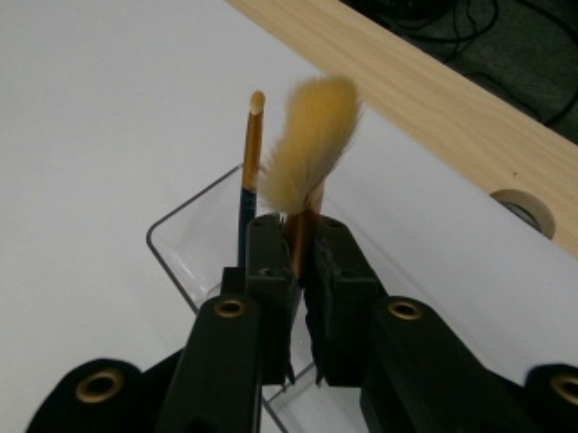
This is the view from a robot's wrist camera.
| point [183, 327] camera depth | 25 centimeters |
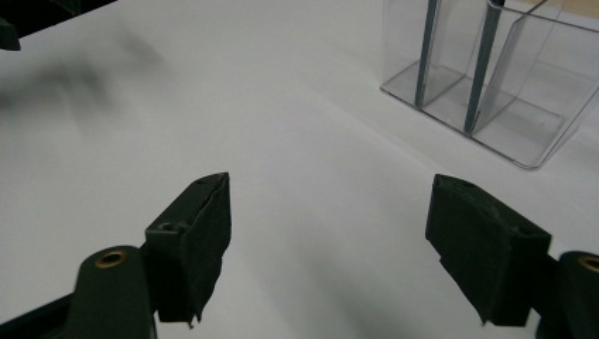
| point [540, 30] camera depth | 14 centimeters |
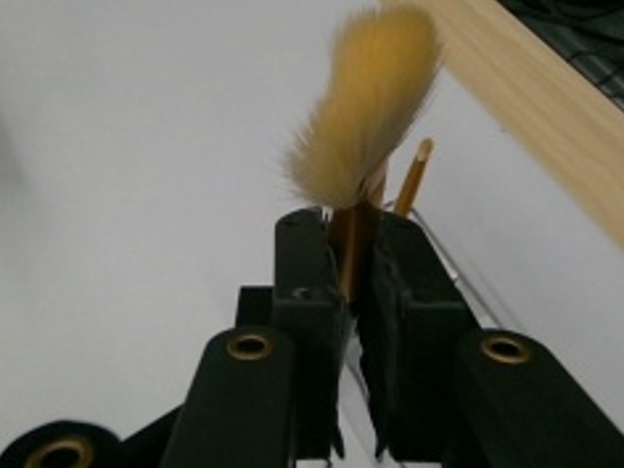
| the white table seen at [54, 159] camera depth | 40 centimeters |
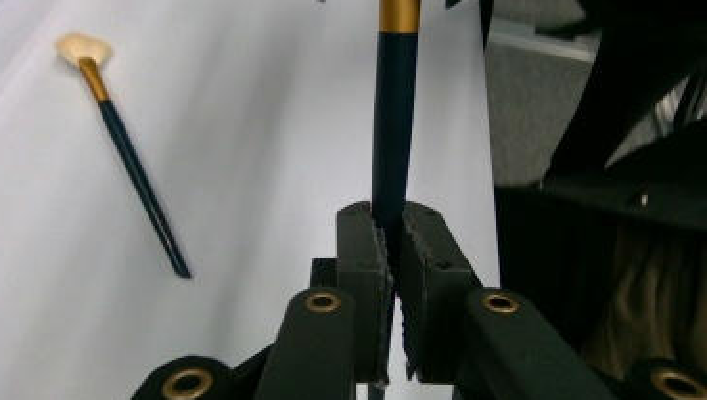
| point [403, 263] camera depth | 10 centimeters |
